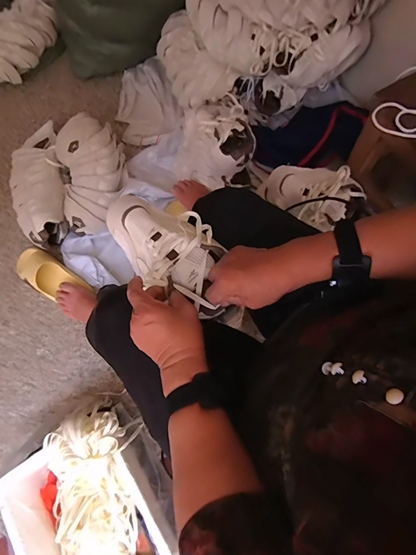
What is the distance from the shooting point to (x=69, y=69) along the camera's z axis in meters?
1.253

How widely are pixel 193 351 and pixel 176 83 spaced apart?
924 millimetres

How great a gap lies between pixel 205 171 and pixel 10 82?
858 mm

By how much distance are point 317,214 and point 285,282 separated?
0.384m

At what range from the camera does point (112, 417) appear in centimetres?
66.2

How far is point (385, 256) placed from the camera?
13.22 inches

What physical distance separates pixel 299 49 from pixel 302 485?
0.950 metres

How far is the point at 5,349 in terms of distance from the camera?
893 millimetres

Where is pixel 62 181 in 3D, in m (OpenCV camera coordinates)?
(-0.446, -0.295, 1.000)

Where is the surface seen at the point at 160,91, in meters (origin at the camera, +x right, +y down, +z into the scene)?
(-0.161, -0.627, 1.111)

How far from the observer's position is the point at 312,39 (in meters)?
0.826

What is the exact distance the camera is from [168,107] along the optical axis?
1.106 meters

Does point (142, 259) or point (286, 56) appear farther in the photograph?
point (286, 56)

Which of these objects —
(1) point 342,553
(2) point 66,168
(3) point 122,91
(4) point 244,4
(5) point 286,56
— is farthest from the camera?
(3) point 122,91

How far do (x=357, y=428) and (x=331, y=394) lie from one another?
0.030m

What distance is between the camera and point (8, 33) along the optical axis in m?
1.104

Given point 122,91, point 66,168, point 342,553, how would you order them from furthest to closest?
1. point 122,91
2. point 66,168
3. point 342,553

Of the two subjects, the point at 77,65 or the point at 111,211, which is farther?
the point at 77,65

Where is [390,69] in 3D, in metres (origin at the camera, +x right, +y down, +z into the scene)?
(0.539, -0.617, 1.008)

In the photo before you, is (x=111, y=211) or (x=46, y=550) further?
(x=46, y=550)

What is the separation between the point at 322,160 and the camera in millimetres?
958

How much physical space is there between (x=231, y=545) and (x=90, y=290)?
0.752 metres

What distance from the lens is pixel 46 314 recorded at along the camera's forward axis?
92.4 centimetres
